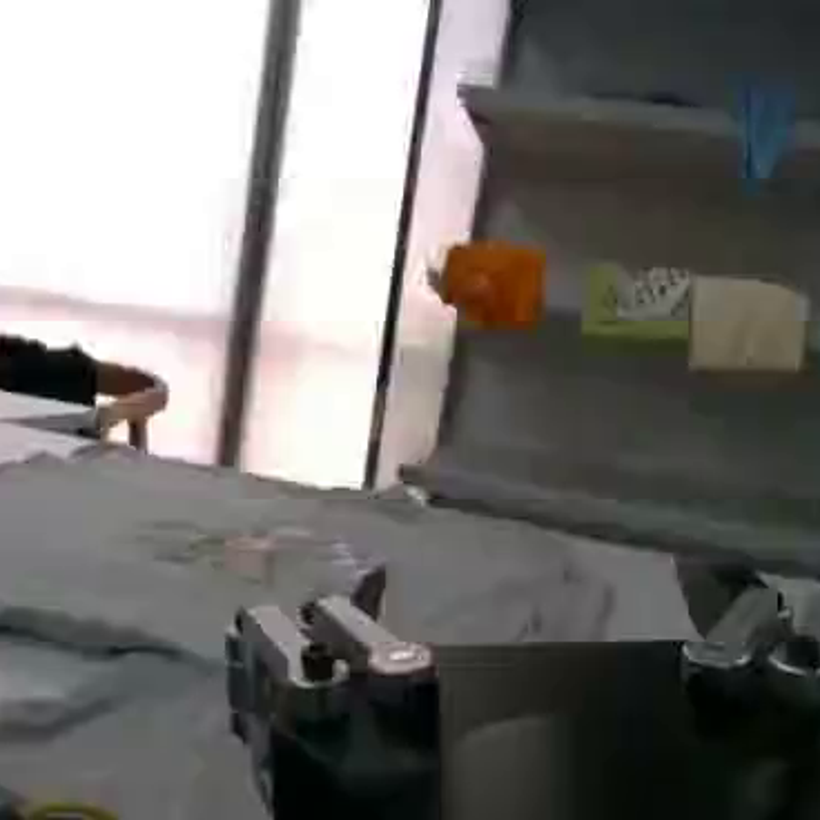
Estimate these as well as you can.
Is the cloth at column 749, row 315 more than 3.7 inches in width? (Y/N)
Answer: Y.
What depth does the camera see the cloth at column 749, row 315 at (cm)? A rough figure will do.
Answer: That's 126 centimeters.
